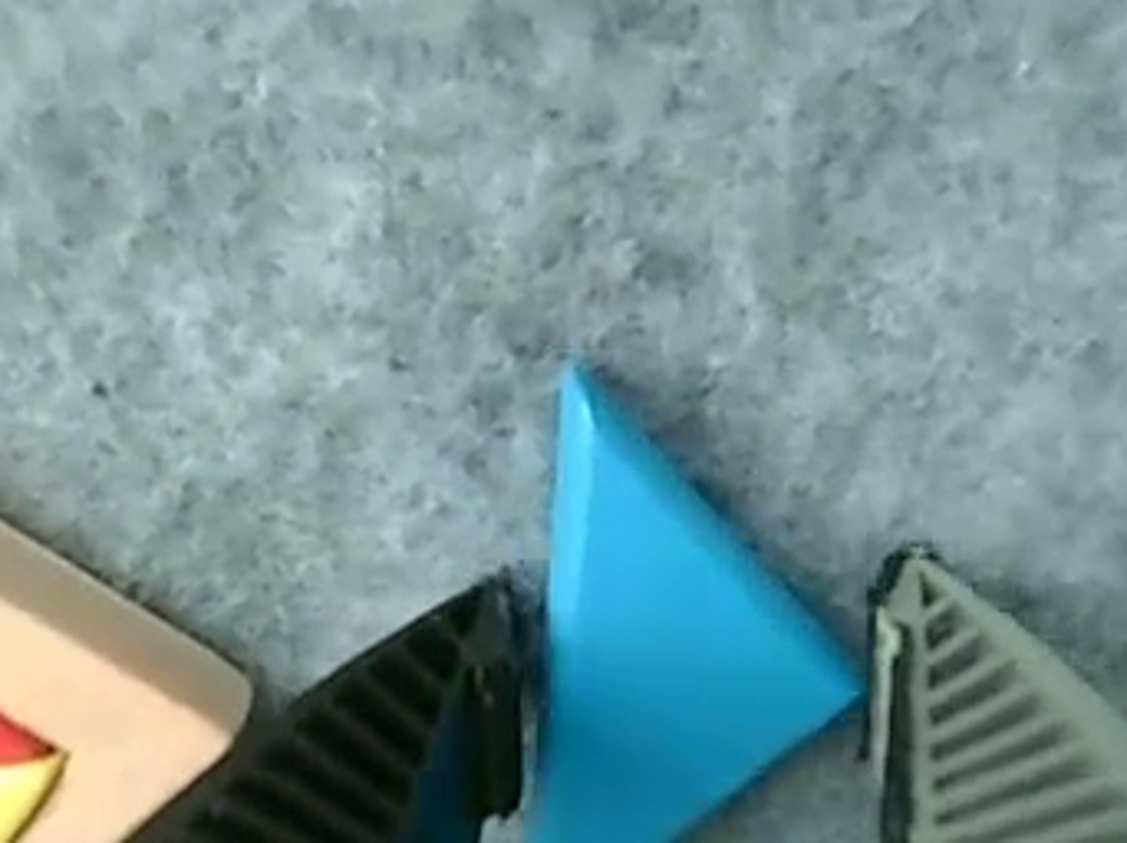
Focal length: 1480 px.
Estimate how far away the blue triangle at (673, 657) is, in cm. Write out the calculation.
True size: about 2.4 cm
Opposite edges: (548, 648), (854, 671)
Size in the image = sqrt((854 - 548)^2 + (671 - 648)^2) = 307 px
Depth = focal length * true size / size in the image = 1480 * 2.4 / 307 = 11.6 cm
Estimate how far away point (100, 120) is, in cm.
10.9
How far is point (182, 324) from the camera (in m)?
0.115
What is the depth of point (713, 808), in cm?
12.1
